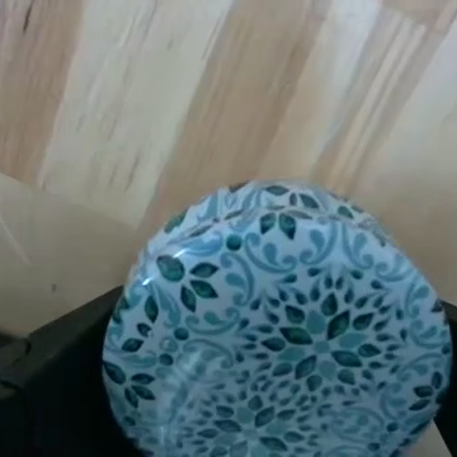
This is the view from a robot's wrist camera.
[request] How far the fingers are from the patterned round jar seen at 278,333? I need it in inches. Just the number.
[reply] 1.6
